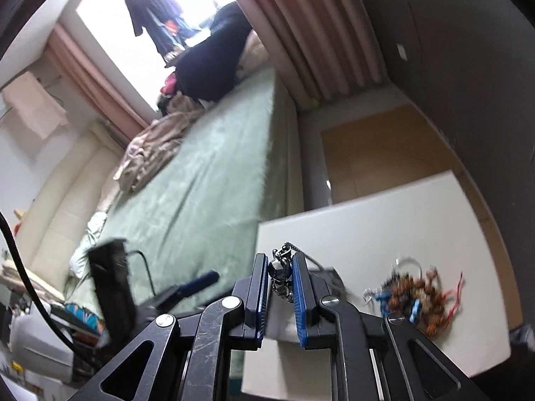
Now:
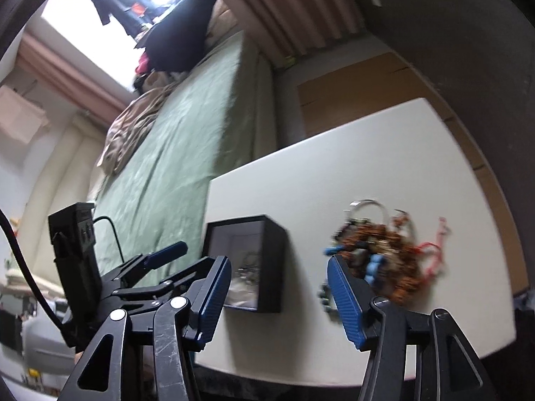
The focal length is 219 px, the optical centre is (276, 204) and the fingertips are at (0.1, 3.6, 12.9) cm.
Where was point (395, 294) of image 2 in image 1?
[427, 329]
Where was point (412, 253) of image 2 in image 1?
[440, 299]
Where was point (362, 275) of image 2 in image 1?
[408, 315]
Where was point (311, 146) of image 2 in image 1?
[357, 207]
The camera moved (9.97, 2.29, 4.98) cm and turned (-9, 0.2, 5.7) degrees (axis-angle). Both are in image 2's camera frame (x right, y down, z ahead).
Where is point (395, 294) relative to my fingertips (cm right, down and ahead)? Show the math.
Match in image 1: (427, 329)
Lens distortion: too large to triangulate
Depth by eye ≈ 18.0 cm
Right of the camera ≈ 11.7 cm
Down from the camera ≈ 8.9 cm
Offset = (right, down, depth) - fingertips = (11.7, 8.9, 18.0) - (0.1, 3.6, 12.9) = (11.6, 5.3, 5.1) cm
Is that point where the fingertips would close? no
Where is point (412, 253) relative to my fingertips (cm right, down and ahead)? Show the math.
Match in image 1: (440, 299)
Lens distortion: too large to triangulate
Depth by eye ≈ 18.4 cm
Right of the camera ≈ 13.4 cm
Down from the camera ≈ 4.8 cm
Offset = (right, down, depth) - fingertips = (13.4, 4.8, 18.4) - (0.1, 3.6, 12.9) = (13.3, 1.2, 5.5) cm
Is that point where the fingertips would close? no
